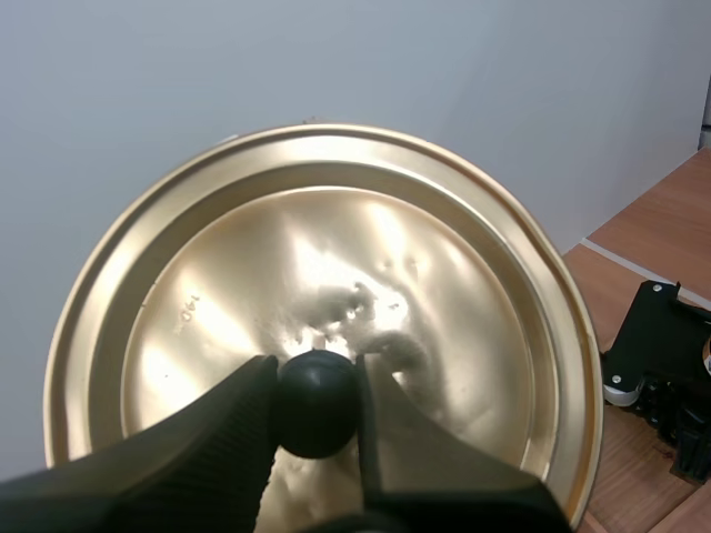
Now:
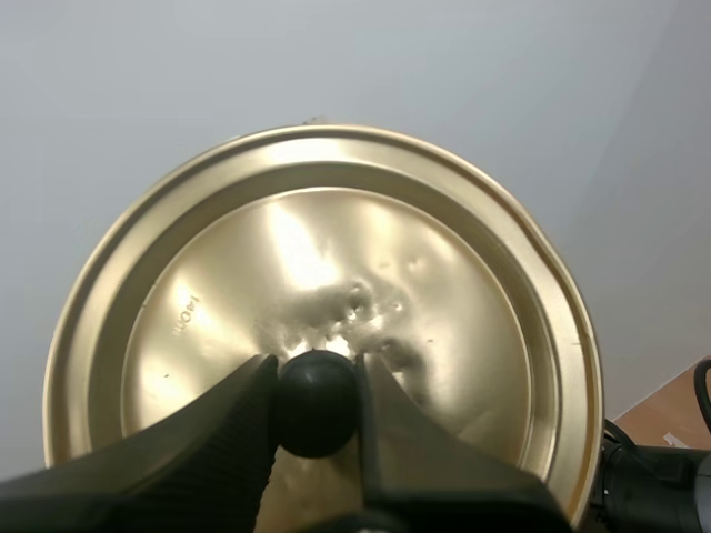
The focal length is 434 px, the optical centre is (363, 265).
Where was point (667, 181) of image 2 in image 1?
[564, 52]
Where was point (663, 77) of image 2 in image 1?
out of view
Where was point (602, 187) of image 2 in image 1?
[499, 48]
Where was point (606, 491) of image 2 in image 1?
hidden
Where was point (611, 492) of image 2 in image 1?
hidden
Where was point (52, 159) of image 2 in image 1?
out of view
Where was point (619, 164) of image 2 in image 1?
[520, 21]
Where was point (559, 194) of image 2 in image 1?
[451, 50]
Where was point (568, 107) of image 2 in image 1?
out of view
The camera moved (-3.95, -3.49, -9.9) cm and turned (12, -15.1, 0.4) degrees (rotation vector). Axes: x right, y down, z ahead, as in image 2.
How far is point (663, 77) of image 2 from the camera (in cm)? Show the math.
Match in image 1: out of view, so can't triangulate
Estimated depth ≈ 47.8 cm
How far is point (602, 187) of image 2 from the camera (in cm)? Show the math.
Match in image 1: (499, 48)
Lens distortion: small
Without the rotation = (499, 48) rotated by (-12, 15.1, -0.4) degrees = (620, 132)
Shift in y = 132 - 187 = -55 px
Pixels from centre = 132 - 265 = -133 px
Depth = (focal length · move down - pixels from centre · move ahead) / shift = (434 · (-3.49) - (-133) · (-9.9)) / (-55) = (-1514.66 - 1316.7) / (-55) = -2831.36 / (-55) = 51.5 cm
